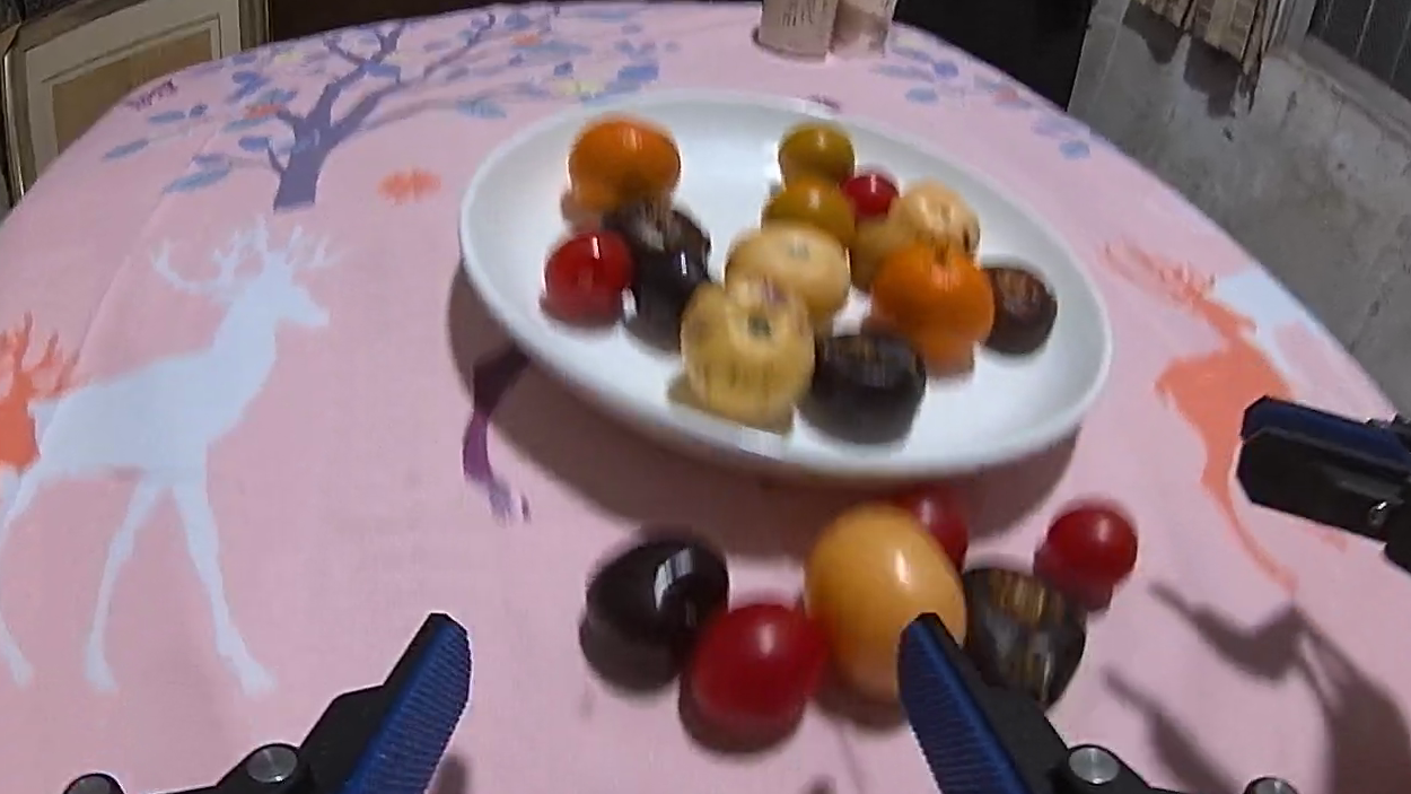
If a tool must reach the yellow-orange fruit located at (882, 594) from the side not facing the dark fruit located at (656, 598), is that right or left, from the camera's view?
right
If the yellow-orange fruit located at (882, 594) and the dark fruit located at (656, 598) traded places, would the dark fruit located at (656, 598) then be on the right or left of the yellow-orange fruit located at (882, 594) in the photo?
right
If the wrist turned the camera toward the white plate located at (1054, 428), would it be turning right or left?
right
